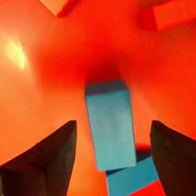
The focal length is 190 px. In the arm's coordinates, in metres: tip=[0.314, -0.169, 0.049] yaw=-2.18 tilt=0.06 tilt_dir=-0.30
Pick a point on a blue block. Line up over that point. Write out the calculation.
Blue block: at (109, 123)
Where the gripper would land: (114, 115)
Gap right in the image ~ -0.003 m
Gap up in the image ~ -0.006 m
Image right, in the arm's axes = (cos(yaw), sin(yaw)) = (cos(-2.18), sin(-2.18)) = (-0.572, -0.820)
Image up, in the arm's axes = (-sin(yaw), cos(yaw)) = (0.820, -0.572)
Move = gap right * image right + gap up * image up = -0.003 * (-0.572, -0.820) + (-0.006) * (0.820, -0.572) = (-0.003, 0.006) m
Target = tip + move = (0.314, -0.169) + (-0.003, 0.006) = (0.311, -0.163) m
Distance to move = sqrt((-0.003)**2 + 0.006**2) = 0.007 m
Lined up before moving (within 0.02 m)? 0.007 < 0.02, so yes
